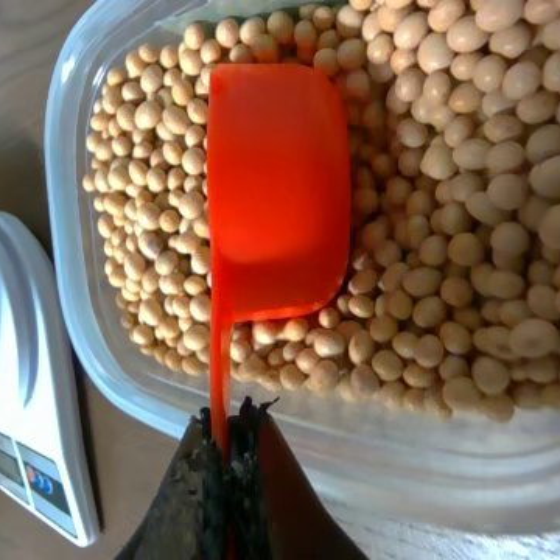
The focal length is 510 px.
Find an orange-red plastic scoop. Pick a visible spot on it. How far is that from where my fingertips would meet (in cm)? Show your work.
Where the fingertips would meet: at (216, 462), depth: about 9.5 cm
Orange-red plastic scoop: at (279, 150), depth: about 9.9 cm
Ahead = object depth - fingertip depth = 9.9 - 9.5 = 0.4 cm
Right of the fingertips: about 1.2 cm
Down from the fingertips: about -6.0 cm
Distance = sqrt(ahead^2 + right^2 + down^2) = sqrt(0.4^2 + 1.2^2 + (-6.0)^2) = 6.1 cm
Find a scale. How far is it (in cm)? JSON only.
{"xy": [24, 395], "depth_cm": 31.3}
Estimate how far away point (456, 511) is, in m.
0.085
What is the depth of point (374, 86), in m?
0.105
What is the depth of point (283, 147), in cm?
9.9
